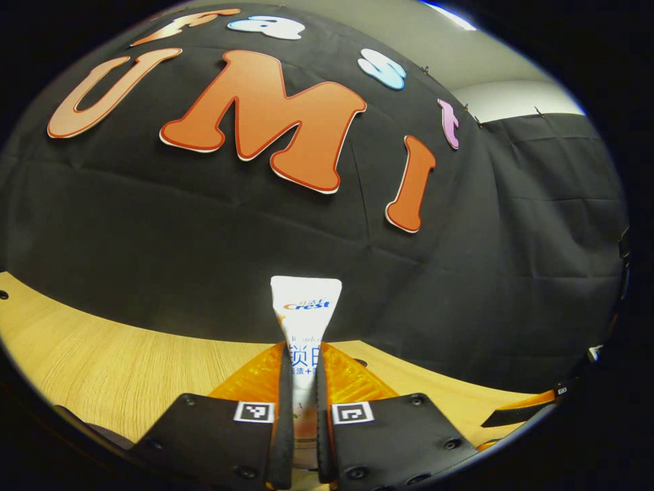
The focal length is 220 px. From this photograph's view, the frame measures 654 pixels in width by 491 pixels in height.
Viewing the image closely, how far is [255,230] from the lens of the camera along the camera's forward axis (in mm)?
390

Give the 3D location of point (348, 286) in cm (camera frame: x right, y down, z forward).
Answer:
(5.6, 11.8, 54.5)

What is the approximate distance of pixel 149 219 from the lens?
0.276m

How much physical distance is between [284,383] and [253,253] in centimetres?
34.8

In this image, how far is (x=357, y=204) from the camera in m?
0.499

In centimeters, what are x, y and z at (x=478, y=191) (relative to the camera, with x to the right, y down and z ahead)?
(56.9, -22.6, 64.6)

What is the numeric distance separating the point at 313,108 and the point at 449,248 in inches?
24.21

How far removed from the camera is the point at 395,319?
62.2cm

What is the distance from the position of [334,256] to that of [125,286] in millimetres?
455

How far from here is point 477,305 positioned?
549 millimetres

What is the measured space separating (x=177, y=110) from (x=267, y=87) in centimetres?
18.2

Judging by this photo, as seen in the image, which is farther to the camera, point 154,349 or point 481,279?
point 481,279

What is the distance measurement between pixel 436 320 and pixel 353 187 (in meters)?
0.504

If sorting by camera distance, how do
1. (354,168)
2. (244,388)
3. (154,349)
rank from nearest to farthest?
(244,388) → (154,349) → (354,168)

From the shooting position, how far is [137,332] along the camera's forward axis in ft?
0.936

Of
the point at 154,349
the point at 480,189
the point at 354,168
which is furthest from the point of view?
the point at 480,189

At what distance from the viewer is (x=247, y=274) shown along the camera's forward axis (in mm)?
403

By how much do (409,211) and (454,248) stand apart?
0.230 meters

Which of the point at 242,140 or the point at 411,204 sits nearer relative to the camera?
the point at 242,140

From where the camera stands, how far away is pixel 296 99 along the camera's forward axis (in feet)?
1.154

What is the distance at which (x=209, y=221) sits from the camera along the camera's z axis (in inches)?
13.38

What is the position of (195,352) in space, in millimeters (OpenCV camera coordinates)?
(-254, 242, 325)

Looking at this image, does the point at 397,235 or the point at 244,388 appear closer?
the point at 244,388
